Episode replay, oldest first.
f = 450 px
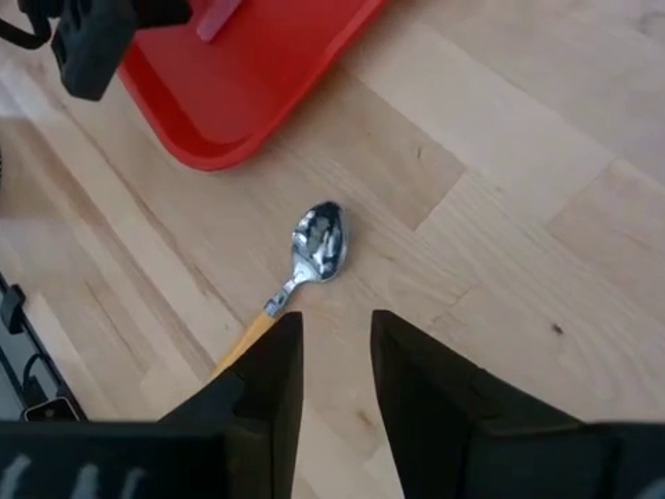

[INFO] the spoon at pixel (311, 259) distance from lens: 0.295 m.
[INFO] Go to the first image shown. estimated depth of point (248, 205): 0.333 m.
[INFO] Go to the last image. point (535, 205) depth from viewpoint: 0.248 m.
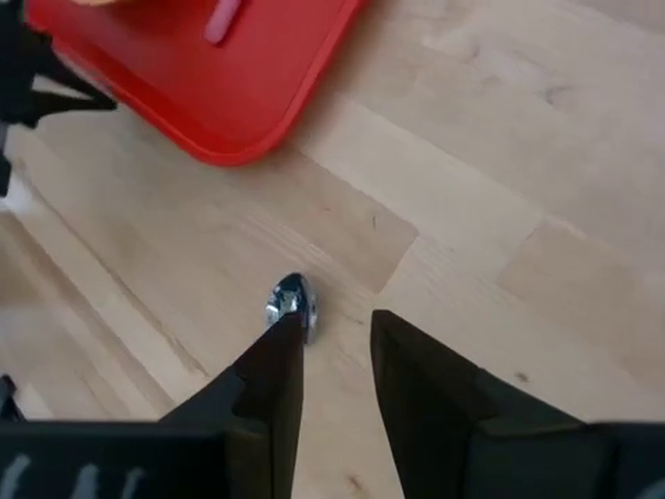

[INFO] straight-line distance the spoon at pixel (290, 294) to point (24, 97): 0.232 m.
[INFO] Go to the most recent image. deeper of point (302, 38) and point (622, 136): Point (302, 38).
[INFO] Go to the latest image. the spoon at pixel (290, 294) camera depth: 0.298 m.
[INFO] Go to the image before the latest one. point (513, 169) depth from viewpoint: 0.252 m.
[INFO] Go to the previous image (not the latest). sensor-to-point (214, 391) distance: 0.064 m.
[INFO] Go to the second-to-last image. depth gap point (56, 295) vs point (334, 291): 0.147 m.
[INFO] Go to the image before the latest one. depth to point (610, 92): 0.231 m.
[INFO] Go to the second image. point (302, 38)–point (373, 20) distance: 0.051 m.
